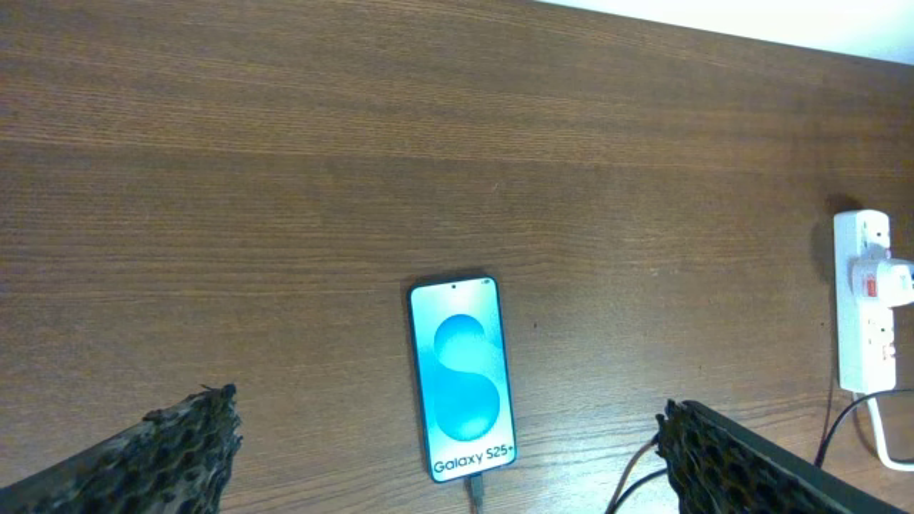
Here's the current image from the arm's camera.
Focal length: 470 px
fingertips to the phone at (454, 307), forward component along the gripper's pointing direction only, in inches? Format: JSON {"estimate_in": 9.7}
